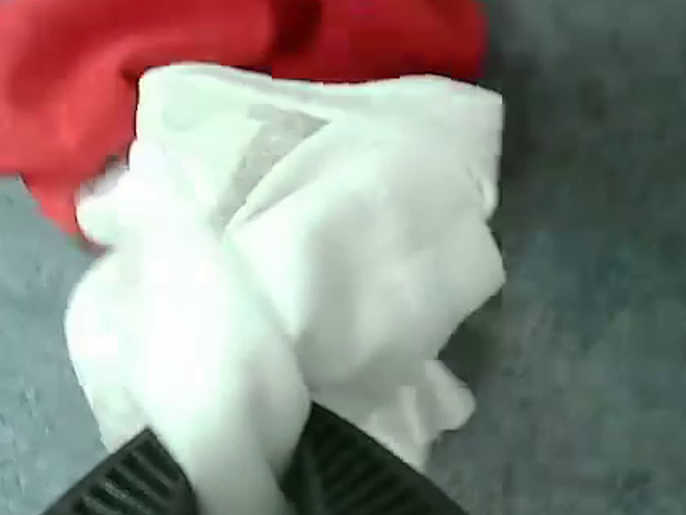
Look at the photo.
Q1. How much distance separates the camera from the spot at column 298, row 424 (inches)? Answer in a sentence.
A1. Seen from the camera, the spot at column 298, row 424 lies at a depth of 4.8 in.

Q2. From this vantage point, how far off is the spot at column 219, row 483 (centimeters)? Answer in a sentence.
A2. The estimated depth of the spot at column 219, row 483 from the camera is 11.4 cm.

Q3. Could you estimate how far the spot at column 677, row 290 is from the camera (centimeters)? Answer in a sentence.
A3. The spot at column 677, row 290 appears at a camera distance of 27.0 cm.

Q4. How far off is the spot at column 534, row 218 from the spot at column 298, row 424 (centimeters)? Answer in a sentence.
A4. The spot at column 298, row 424 and the spot at column 534, row 218 sit about 18.8 cm from each other.

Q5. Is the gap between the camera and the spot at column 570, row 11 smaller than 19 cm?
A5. no

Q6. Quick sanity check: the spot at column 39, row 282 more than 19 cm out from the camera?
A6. yes

